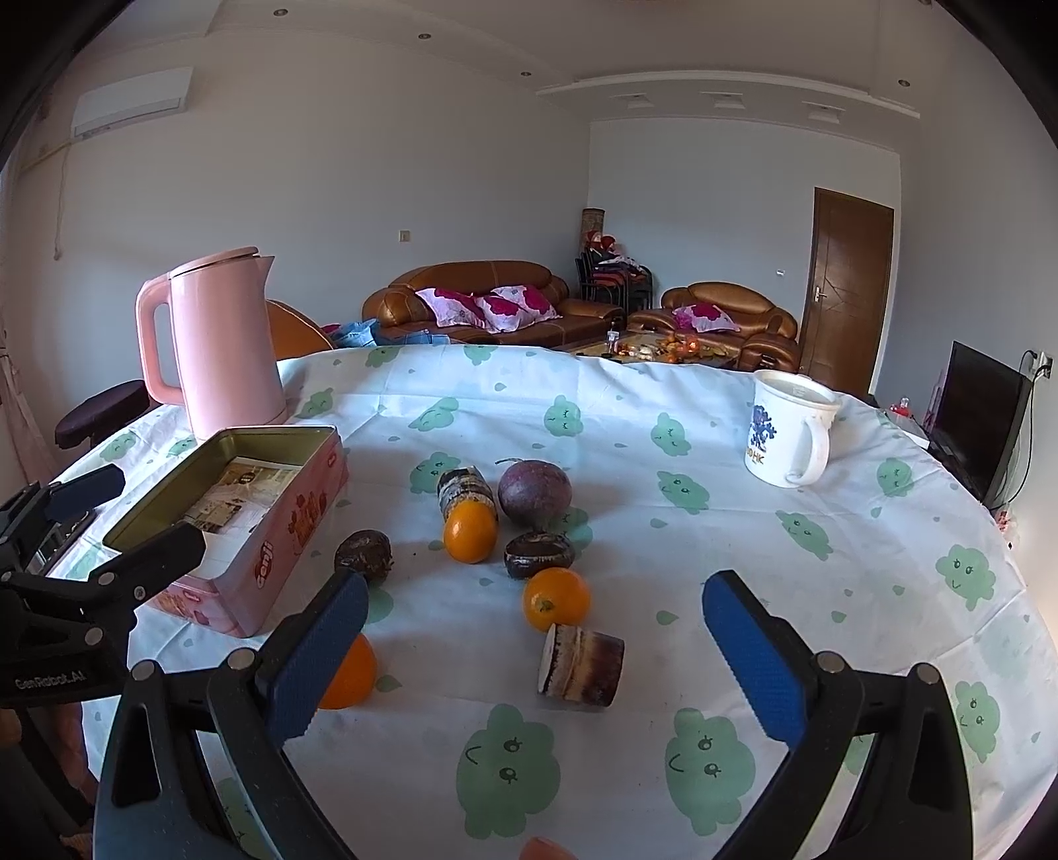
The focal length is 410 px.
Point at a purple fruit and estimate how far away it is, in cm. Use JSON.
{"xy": [534, 494], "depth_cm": 27.0}
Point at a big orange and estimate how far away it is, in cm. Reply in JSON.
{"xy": [556, 595], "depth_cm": 19.5}
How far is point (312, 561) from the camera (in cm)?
24.5
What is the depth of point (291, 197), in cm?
183.4
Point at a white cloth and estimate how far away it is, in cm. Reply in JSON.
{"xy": [865, 589], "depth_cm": 21.6}
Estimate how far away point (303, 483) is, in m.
0.262
